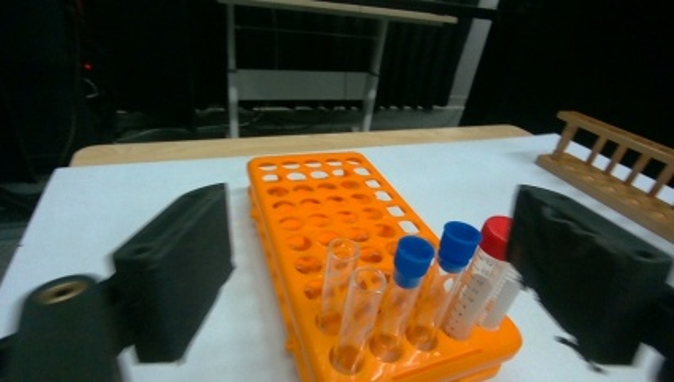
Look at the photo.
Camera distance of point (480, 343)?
18.8 cm
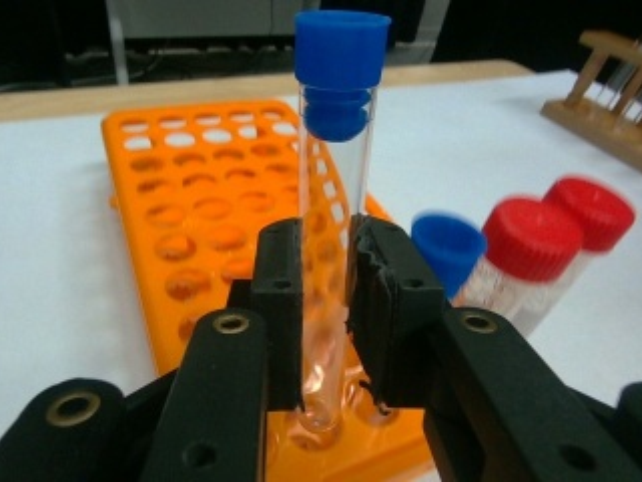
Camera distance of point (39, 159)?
28.6 cm
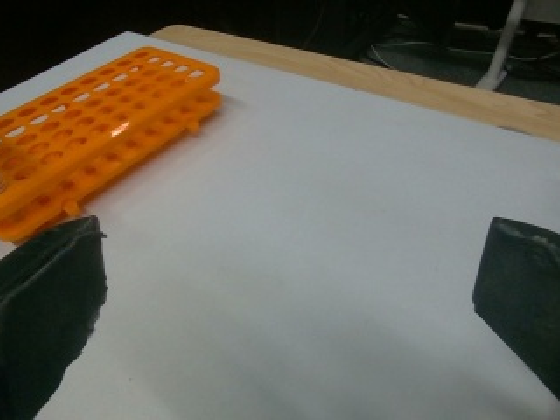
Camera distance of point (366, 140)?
35.1 cm
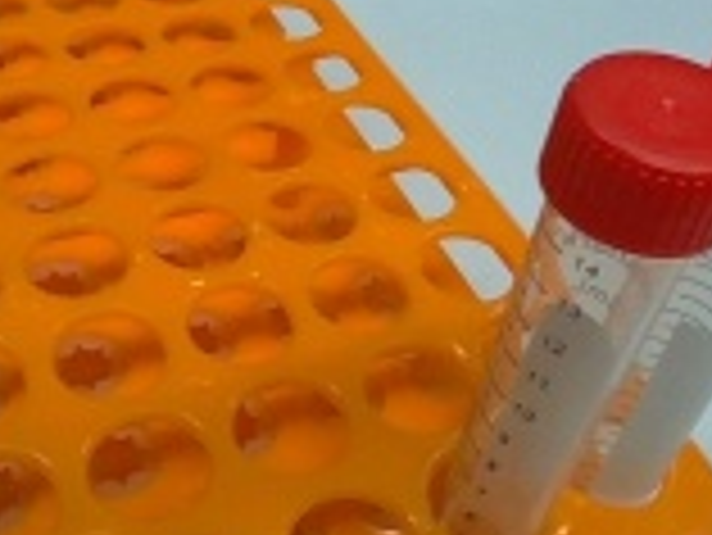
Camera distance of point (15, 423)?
14.7 cm
